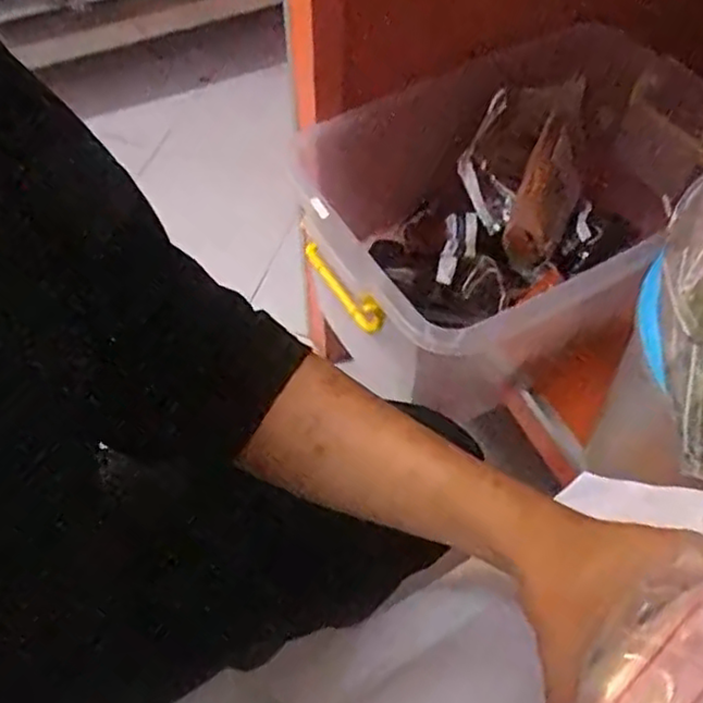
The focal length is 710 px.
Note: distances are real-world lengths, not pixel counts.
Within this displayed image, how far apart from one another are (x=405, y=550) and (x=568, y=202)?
43.4 centimetres

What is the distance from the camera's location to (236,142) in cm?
143.3

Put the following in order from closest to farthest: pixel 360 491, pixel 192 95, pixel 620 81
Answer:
pixel 360 491 → pixel 620 81 → pixel 192 95

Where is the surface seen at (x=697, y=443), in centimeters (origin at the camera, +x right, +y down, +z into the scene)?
(22.0, 5.9, 45.3)

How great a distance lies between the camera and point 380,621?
528 mm

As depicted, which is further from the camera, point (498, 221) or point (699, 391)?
point (498, 221)

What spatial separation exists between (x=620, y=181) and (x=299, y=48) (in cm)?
41.9

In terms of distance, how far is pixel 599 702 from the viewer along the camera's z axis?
24.7cm

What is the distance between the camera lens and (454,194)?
31.93 inches

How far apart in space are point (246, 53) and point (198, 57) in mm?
108

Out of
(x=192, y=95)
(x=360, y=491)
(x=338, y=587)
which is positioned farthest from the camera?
(x=192, y=95)

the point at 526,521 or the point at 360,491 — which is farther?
the point at 360,491

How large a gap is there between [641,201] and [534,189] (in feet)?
0.451

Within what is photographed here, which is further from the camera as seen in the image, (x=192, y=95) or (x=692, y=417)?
(x=192, y=95)

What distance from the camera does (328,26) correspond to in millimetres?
597

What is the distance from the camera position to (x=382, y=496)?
0.388m

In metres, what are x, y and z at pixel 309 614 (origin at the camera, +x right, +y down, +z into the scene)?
(-0.032, 0.203, 0.549)

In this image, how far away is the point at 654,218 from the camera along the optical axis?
0.822 meters

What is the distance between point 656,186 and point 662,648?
0.670 m

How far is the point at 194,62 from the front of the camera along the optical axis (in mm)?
1499

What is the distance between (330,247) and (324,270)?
0.179ft

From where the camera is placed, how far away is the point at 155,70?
1519 mm

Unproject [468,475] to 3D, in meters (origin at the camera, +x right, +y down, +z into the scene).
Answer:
(0.061, 0.064, 0.369)
